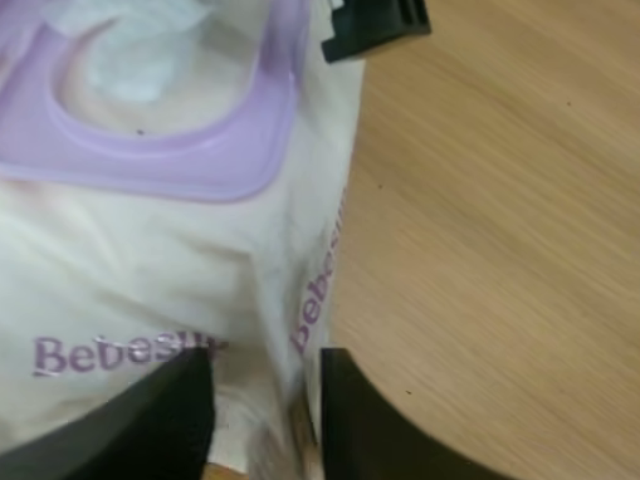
[INFO] d(the white wipe at (140,28), the spot at pixel (38,356)): 0.079m
[INFO] closest to lens, the spot at pixel (253,334) or the spot at pixel (610,476): The spot at pixel (253,334)
[INFO] the spot at pixel (238,210) observed depth: 0.112m
[INFO] the white wipe at (140,28) camera range: 0.117m
[INFO] the spot at pixel (78,225) distance from viewpoint: 0.104m
[INFO] the spot at pixel (169,219) → the spot at pixel (78,225) length: 0.019m
